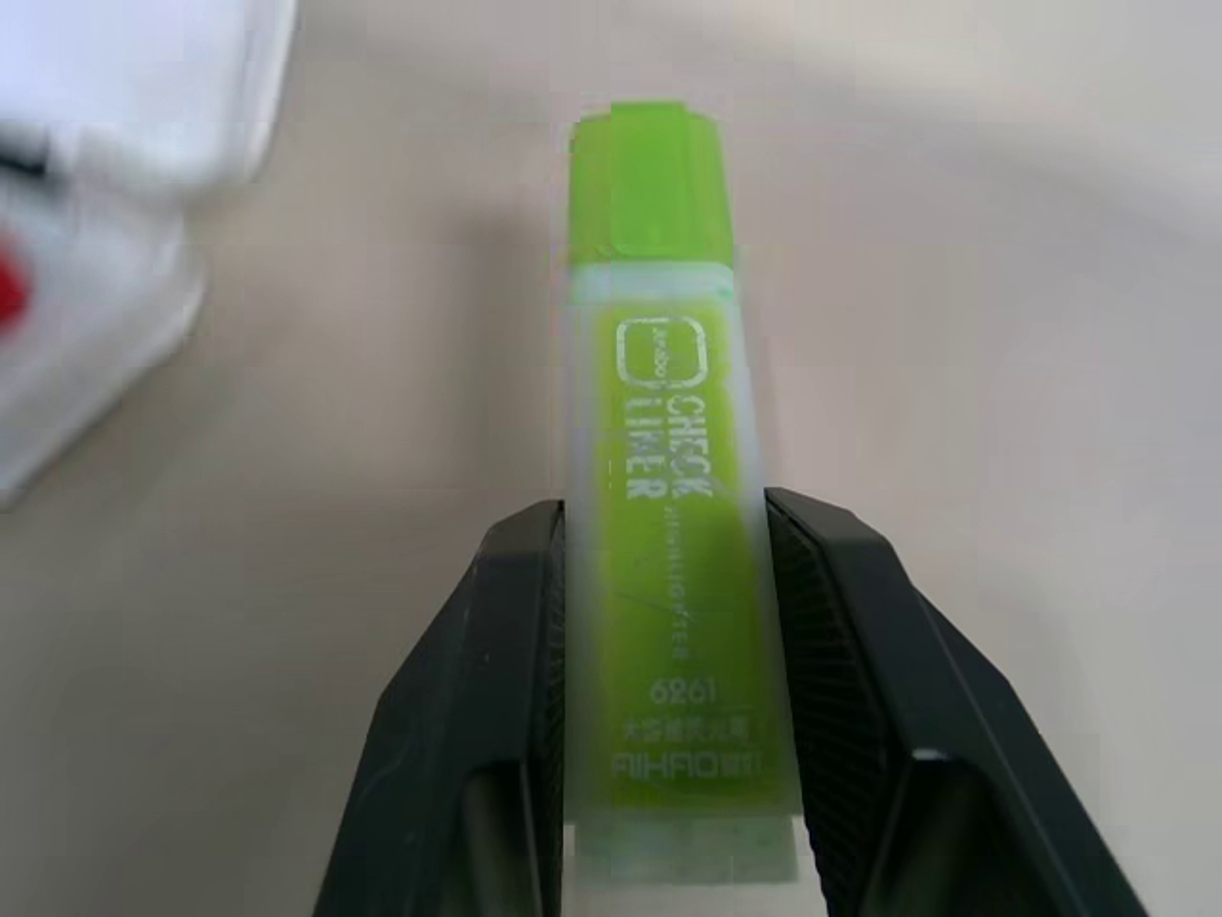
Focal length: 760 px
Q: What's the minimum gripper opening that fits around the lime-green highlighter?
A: 0.8 in.
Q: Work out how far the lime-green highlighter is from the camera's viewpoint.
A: 3.3 in.
